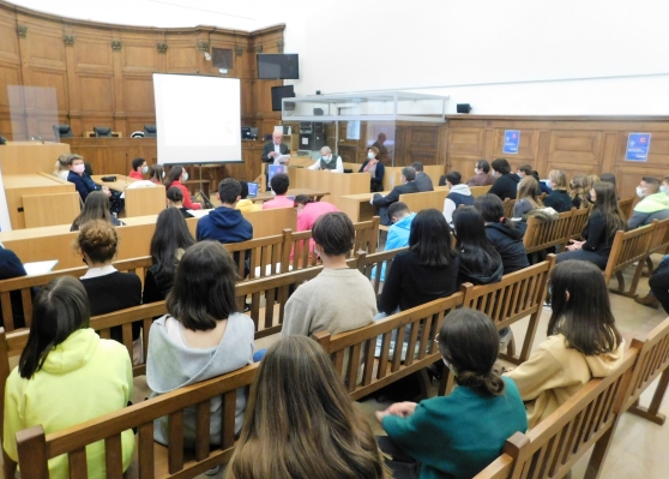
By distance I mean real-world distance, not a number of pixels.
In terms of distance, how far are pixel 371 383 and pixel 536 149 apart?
630 cm

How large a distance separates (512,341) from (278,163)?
19.7 ft

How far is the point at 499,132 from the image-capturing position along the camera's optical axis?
754 cm

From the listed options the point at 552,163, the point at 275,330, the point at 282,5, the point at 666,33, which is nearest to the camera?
the point at 275,330

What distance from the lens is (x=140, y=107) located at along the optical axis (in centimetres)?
1059

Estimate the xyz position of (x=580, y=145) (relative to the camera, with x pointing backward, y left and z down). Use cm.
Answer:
(-671, -358, -136)

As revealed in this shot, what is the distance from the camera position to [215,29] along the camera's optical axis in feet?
35.0

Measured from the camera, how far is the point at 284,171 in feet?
25.8

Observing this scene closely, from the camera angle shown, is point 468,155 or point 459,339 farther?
point 468,155

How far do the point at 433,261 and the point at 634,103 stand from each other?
567 centimetres

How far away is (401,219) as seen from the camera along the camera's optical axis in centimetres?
349

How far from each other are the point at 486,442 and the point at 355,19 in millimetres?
9886

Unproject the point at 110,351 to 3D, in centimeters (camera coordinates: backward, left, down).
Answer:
(-143, 71, 35)

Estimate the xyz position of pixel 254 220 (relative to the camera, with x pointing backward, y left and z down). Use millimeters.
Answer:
(-4087, 718, -173)

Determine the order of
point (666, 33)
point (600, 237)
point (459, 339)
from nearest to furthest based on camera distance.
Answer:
point (459, 339), point (600, 237), point (666, 33)

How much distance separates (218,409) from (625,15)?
7.20 metres

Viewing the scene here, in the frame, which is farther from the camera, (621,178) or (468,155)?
(468,155)

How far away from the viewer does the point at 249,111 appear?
38.7ft

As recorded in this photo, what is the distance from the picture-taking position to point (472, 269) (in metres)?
2.43

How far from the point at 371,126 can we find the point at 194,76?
3.06 m

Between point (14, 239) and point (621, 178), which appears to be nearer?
point (14, 239)

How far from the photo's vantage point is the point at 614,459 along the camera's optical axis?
2.15 metres

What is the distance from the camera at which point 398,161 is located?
799 cm
